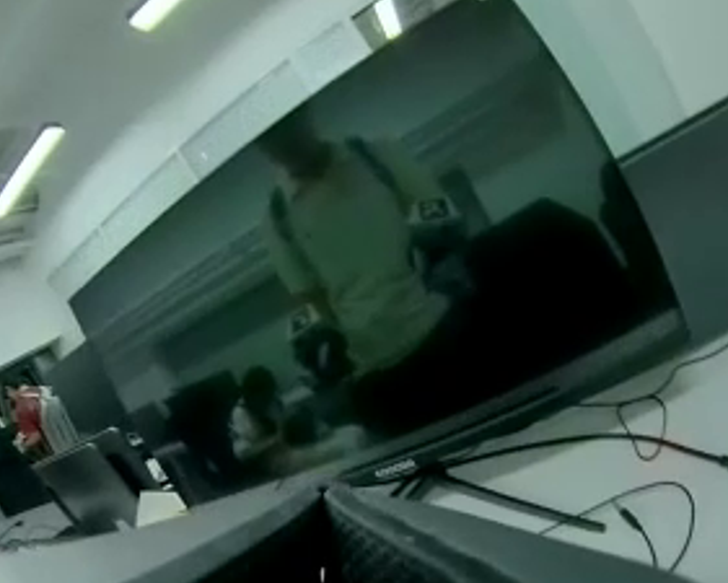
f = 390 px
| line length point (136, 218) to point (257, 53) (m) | 1.8 |
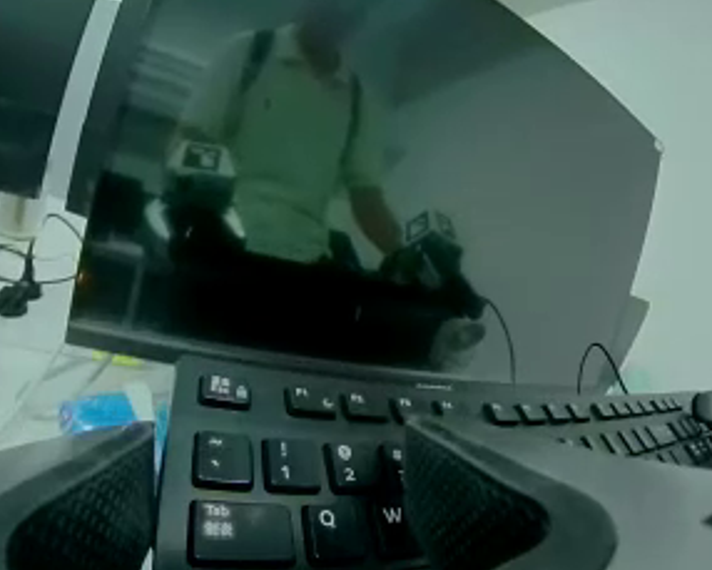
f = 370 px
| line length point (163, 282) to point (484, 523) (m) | 0.2 |
